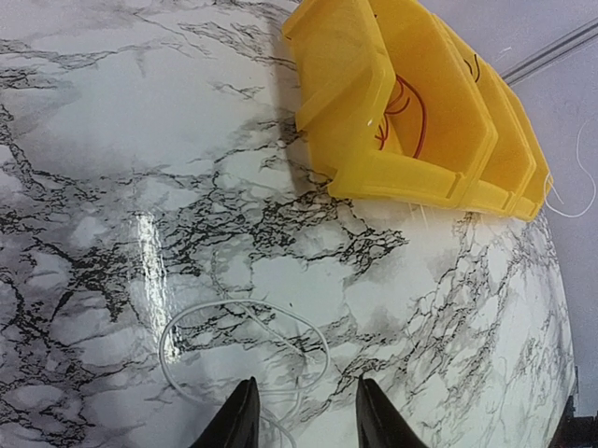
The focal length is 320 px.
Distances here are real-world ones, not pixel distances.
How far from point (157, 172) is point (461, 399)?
0.889 feet

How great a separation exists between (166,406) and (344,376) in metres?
0.095

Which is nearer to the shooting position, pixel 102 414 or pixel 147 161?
pixel 102 414

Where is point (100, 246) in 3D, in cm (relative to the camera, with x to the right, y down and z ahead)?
(-8.6, 0.7, 11.3)

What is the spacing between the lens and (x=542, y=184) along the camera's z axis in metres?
0.333

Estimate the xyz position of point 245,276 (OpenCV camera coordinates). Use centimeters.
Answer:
(-2.8, 2.2, 14.7)

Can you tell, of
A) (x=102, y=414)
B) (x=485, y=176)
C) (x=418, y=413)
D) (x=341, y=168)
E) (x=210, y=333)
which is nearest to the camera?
(x=102, y=414)

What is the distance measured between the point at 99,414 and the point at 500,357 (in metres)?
0.341

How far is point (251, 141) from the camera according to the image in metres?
0.172

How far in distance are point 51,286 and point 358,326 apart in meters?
0.158

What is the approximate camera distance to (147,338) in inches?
4.48

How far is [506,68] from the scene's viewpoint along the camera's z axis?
0.575 m

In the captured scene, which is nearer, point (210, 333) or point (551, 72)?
point (210, 333)

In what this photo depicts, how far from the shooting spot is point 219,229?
14.7 centimetres

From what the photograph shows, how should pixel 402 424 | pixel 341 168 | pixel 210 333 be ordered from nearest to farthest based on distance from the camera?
pixel 402 424 → pixel 210 333 → pixel 341 168

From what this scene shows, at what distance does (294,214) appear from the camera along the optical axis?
174 millimetres

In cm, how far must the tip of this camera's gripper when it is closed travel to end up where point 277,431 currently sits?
5.9

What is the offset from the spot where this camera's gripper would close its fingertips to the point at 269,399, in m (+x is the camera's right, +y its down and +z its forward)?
(-0.018, 0.027, 0.041)

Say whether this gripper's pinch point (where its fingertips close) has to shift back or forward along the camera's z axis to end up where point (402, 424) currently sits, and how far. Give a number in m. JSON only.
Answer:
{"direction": "back", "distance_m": 0.028}

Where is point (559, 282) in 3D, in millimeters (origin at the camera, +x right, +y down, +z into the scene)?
(523, 107, 497)

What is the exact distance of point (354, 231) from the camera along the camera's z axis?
0.196 m

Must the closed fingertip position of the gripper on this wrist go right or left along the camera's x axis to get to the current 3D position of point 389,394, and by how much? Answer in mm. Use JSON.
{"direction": "right", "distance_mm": 52}

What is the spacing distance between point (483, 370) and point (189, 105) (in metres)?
0.316

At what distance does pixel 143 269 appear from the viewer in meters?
0.122

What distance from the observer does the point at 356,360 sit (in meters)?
0.168

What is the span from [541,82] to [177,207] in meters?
0.819
